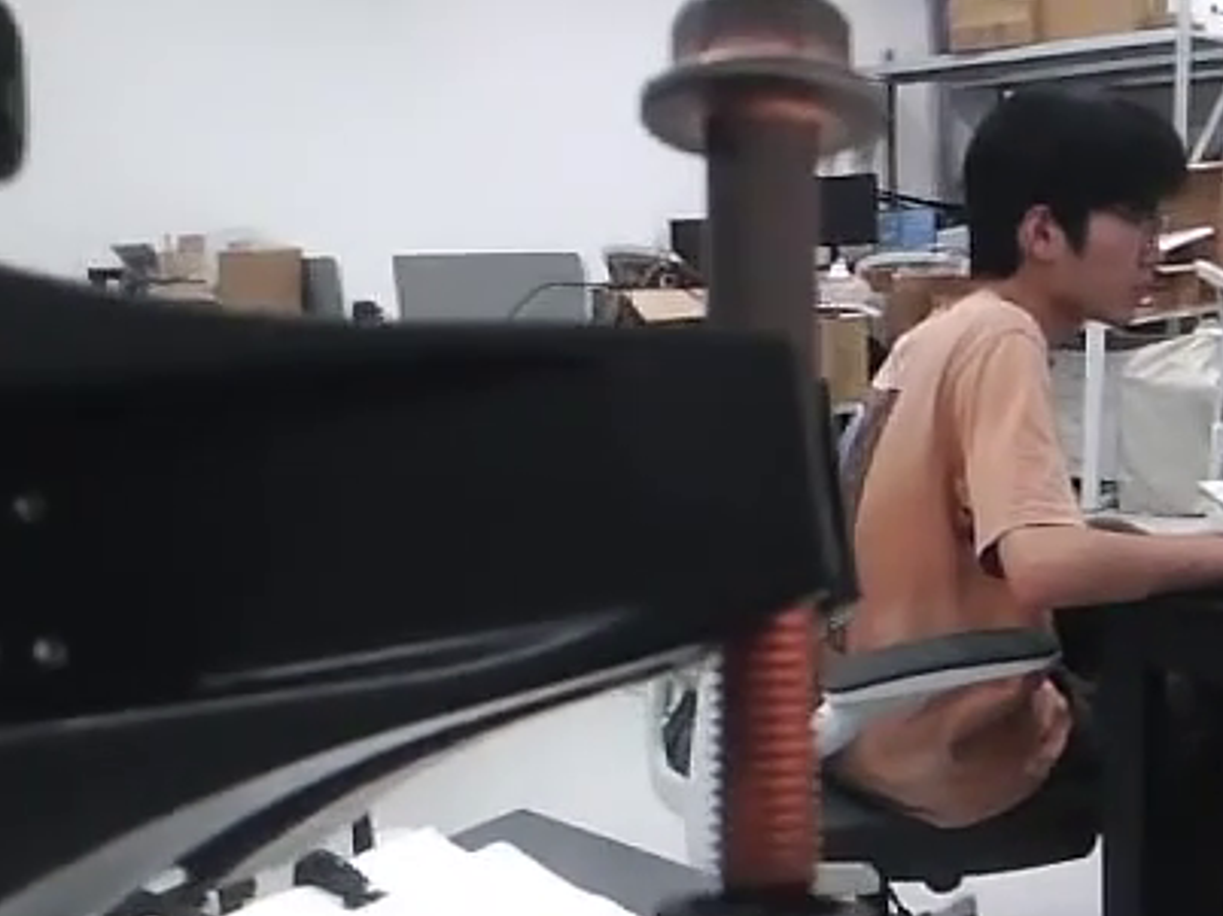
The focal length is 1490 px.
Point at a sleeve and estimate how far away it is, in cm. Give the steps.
Location: (1017, 488)
Opposite edges: (986, 343), (1026, 524)
Apparent size = sqrt((1026 - 986)^2 + (524 - 343)^2) = 185 px
Physical size ≈ 19.3 cm
Depth = focal length * physical size / apparent size = 1490 * 19.3 / 185 = 155.4 cm
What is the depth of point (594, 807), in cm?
282.9
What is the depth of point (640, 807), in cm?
282.6
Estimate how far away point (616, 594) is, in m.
0.12
